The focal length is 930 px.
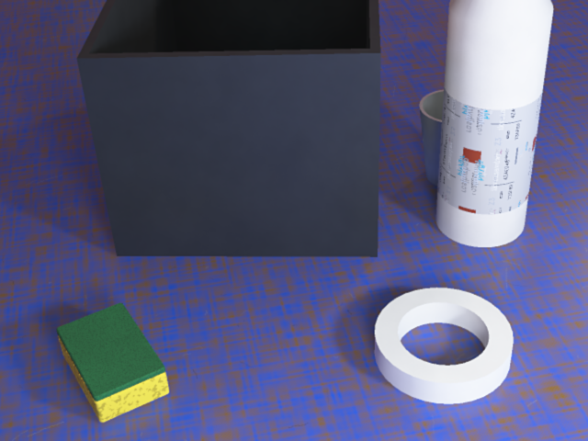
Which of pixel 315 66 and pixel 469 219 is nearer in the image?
pixel 315 66

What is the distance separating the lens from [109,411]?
0.752 m

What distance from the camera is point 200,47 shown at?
1196 millimetres

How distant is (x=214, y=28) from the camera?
1179mm

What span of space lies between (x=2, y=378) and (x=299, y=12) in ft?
1.947

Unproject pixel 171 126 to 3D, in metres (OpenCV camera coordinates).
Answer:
(-0.110, -0.085, 0.833)

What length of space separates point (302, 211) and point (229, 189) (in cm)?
7.3

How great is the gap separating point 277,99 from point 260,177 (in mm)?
85

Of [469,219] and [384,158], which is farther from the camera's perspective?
[384,158]

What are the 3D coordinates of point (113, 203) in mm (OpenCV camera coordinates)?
(-173, -16, 889)

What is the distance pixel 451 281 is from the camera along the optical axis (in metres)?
0.878

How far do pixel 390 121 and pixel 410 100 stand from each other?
5.5cm

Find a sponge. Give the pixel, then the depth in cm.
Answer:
(112, 361), 76.7 cm

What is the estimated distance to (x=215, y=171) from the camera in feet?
2.822

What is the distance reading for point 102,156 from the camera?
85.7 cm

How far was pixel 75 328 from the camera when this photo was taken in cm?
80.1

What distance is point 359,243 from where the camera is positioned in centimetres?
90.2
